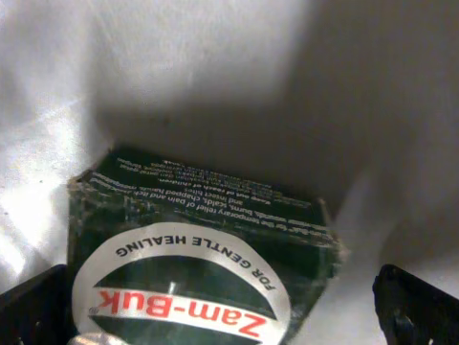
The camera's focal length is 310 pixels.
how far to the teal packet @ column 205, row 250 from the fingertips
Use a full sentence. From the end effector fingertips to the teal packet @ column 205, row 250 it is 2.9cm.
